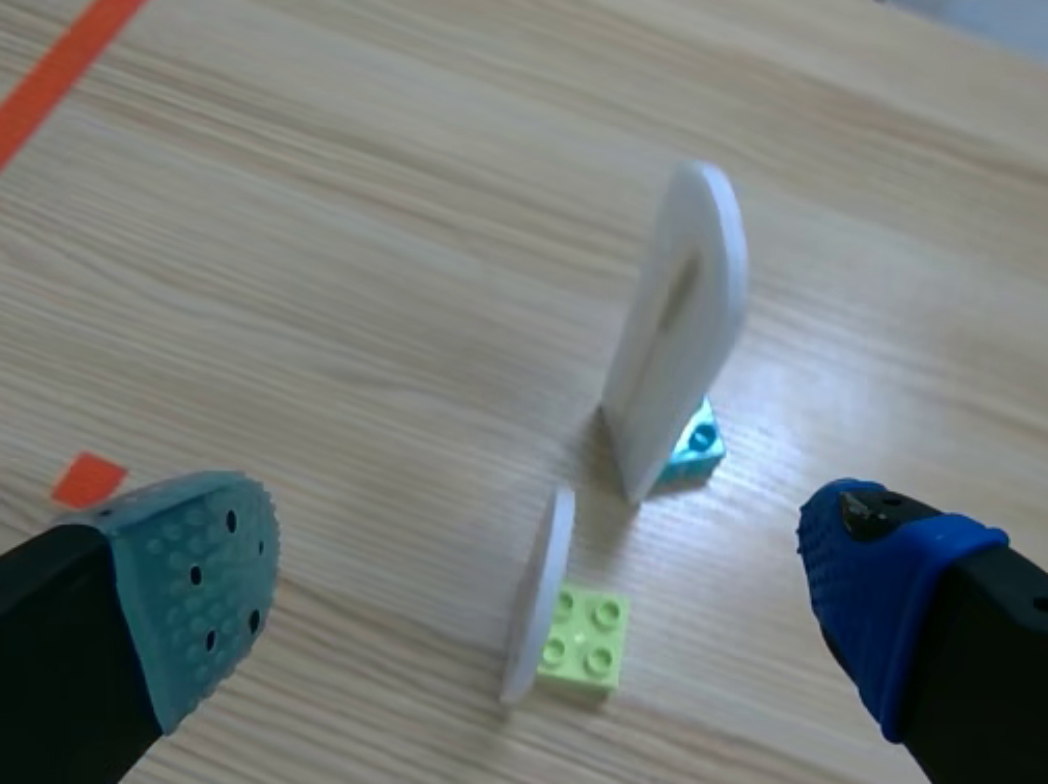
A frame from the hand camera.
By my estimate, the lime block is 29.6 cm from the camera.
In this image, the depth of the tall leaf card is roughly 25.2 cm.
The true width of the lime block is 2.9 cm.
